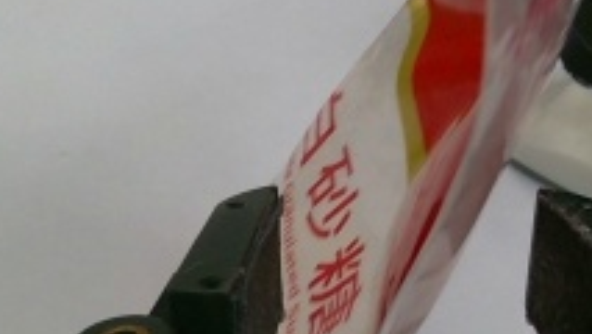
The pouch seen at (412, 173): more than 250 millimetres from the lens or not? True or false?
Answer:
false
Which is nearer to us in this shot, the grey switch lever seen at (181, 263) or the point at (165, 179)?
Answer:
not found
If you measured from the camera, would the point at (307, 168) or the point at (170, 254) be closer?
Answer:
the point at (307, 168)
